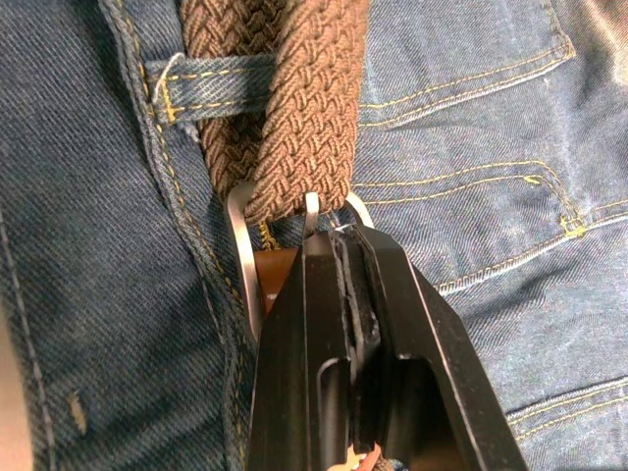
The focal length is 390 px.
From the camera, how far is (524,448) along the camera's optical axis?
0.144 m

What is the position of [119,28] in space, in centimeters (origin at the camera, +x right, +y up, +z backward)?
(-4.5, 4.8, -9.1)

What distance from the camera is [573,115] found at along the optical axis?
20.7 cm

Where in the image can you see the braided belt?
[295,109]

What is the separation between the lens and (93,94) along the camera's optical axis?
93 millimetres

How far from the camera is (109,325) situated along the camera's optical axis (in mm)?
85

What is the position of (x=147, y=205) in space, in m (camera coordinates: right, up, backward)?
(-0.040, 0.007, -0.095)

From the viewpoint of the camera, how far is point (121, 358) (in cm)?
8.4

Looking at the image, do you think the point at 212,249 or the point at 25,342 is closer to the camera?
the point at 25,342

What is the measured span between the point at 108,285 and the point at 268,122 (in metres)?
0.052

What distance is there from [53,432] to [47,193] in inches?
1.96

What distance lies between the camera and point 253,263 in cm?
9.1

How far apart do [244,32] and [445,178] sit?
0.299ft

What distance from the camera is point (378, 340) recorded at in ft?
0.207

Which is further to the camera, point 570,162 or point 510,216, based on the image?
point 570,162

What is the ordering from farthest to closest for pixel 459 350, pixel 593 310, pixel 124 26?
1. pixel 593 310
2. pixel 124 26
3. pixel 459 350

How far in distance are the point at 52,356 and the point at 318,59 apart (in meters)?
0.086

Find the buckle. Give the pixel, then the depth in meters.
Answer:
[250,276], 0.089 meters

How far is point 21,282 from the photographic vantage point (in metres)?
0.079
